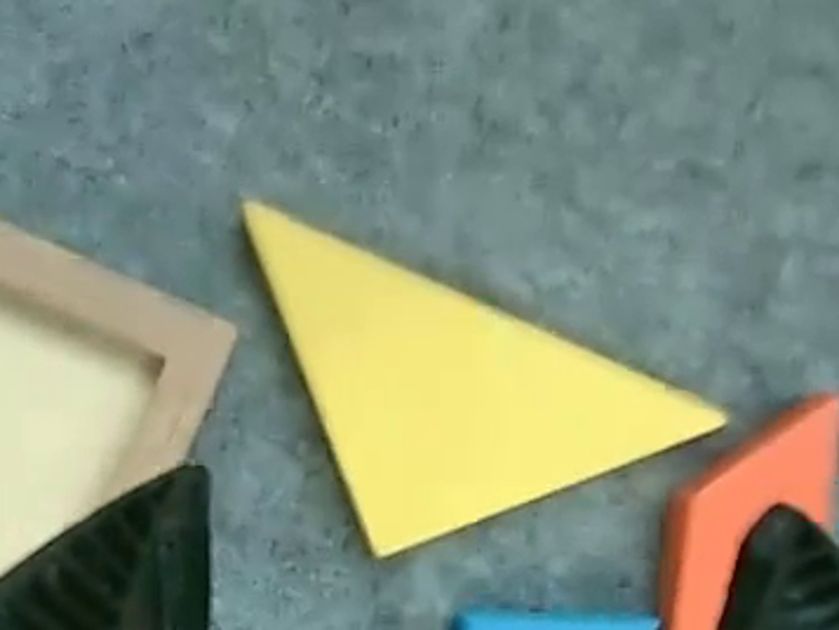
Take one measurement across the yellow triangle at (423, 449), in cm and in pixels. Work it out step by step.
Physical span: about 4.8 cm
Opposite edges: (378, 553), (487, 306)
Span in the image = sqrt((487 - 378)^2 + (553 - 306)^2) = 270 px
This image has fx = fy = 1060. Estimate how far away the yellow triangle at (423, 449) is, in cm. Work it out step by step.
Distance = focal length * physical span / span in the image = 1060 * 4.8 / 270 = 18.8 cm
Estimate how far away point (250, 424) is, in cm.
19.2
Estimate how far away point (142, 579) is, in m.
0.106
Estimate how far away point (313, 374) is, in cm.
18.8
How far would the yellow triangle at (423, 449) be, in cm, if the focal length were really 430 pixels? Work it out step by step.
Distance = focal length * physical span / span in the image = 430 * 4.8 / 270 = 7.6 cm
